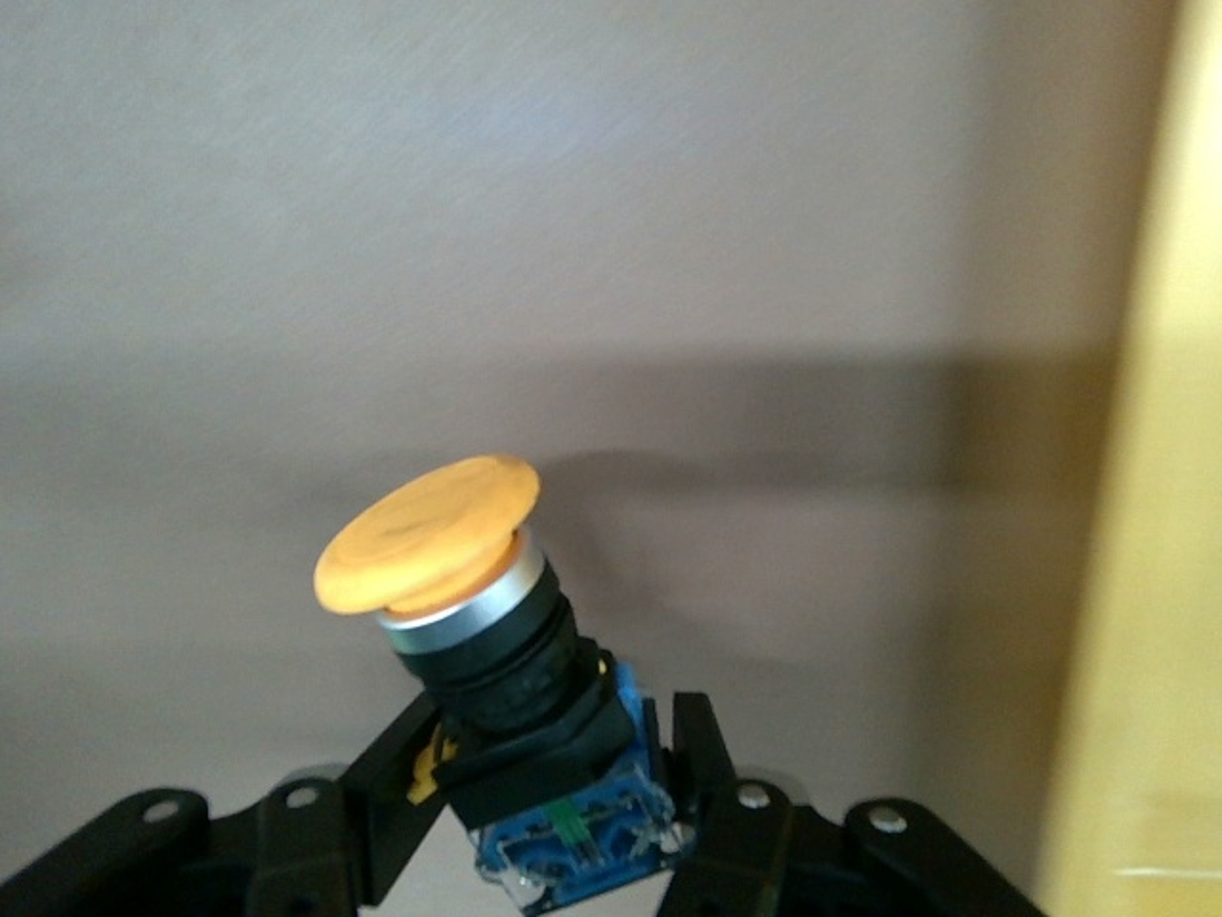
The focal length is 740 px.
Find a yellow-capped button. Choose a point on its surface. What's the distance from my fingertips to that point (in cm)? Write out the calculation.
Where the fingertips would meet: pixel (567, 730), depth ≈ 16.4 cm
Yellow-capped button: pixel (434, 539), depth ≈ 11.7 cm
Forward = object depth - fingertip depth = 11.7 - 16.4 = -4.7 cm
Right of the fingertips ≈ -1.8 cm
Down from the fingertips ≈ -4.7 cm
Distance = √(forward² + right² + down²) = √((-4.7)² + (-1.8)² + (-4.7)²) = 6.9 cm
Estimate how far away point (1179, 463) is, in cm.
15.4
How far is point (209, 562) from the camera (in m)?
0.178
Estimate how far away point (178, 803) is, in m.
0.109
